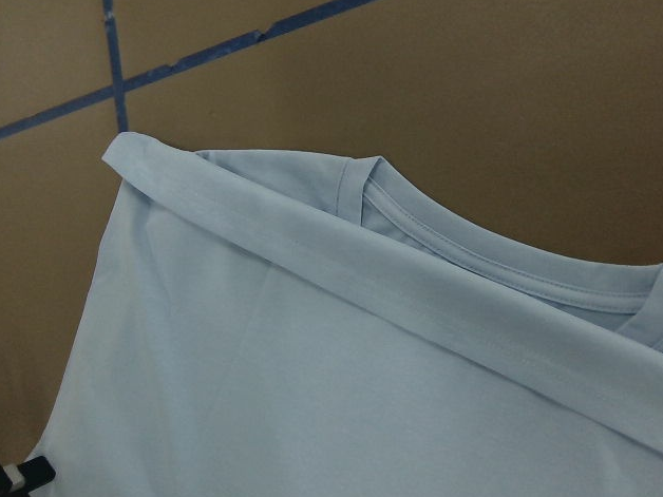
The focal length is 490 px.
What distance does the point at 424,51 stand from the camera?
11.43 inches

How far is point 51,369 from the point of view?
38.9 cm

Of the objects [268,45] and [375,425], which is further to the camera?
[268,45]

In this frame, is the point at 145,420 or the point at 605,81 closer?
the point at 605,81

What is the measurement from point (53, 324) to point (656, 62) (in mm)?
442

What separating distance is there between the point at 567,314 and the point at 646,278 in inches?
1.66

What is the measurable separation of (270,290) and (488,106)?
174 millimetres

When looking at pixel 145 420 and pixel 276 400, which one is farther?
pixel 145 420

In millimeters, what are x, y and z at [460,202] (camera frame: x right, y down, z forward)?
(74, -27, 280)

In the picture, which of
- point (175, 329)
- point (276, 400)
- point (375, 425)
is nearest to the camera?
point (375, 425)

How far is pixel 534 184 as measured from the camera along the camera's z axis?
26.7cm

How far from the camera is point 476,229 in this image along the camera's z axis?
0.903 feet

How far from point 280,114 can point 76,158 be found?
0.18 metres

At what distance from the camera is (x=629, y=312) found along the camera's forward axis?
0.25m

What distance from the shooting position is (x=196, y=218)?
34.3cm

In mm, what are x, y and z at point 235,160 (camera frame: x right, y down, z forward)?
(-65, -60, 333)

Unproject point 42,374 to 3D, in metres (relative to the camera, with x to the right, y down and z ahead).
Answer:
(-0.232, 0.101, 0.393)

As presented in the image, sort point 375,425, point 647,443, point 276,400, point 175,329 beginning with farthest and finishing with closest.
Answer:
point 175,329, point 276,400, point 375,425, point 647,443

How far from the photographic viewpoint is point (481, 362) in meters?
0.27

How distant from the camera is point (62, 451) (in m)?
0.38

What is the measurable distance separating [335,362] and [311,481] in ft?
0.25

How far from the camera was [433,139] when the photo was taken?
0.29 metres

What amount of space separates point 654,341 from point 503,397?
3.16 inches
